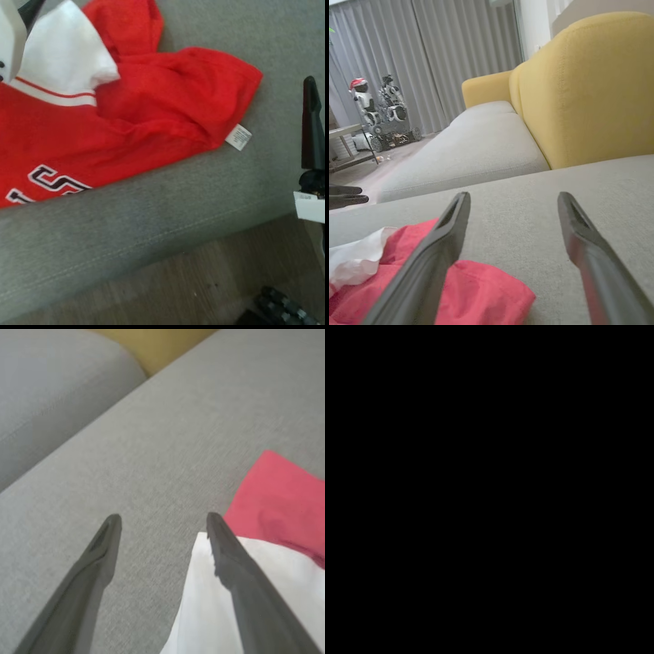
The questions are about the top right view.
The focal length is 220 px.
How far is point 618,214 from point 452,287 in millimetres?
224

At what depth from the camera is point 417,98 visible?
12.296 ft

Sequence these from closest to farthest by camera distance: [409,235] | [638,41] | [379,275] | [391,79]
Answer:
[379,275] < [409,235] < [638,41] < [391,79]

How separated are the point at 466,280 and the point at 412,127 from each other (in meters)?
3.863

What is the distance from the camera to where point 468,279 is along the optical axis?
0.218m

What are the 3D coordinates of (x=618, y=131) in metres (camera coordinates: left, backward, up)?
(-0.328, -0.555, 0.082)

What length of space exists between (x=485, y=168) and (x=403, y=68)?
3.528m

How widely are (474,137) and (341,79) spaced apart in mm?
3696

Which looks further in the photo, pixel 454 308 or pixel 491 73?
pixel 491 73

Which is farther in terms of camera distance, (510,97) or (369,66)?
(369,66)

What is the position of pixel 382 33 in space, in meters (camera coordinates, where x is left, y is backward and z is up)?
(1.580, -3.500, 1.869)

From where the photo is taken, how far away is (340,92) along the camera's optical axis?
3728mm

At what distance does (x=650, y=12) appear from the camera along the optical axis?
0.593 metres

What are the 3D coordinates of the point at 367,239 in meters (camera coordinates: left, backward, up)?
(0.153, -0.282, -0.096)

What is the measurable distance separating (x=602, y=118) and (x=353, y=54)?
411.8cm

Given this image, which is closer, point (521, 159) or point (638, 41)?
point (638, 41)

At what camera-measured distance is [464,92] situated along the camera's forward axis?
2892mm

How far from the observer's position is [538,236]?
0.272m

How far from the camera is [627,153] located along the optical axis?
572 mm

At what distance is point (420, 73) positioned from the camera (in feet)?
11.954

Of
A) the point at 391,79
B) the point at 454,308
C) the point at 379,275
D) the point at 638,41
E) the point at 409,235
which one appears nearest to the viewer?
the point at 454,308

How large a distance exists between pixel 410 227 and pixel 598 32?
0.563 m

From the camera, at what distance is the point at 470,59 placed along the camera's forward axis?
140.04 inches
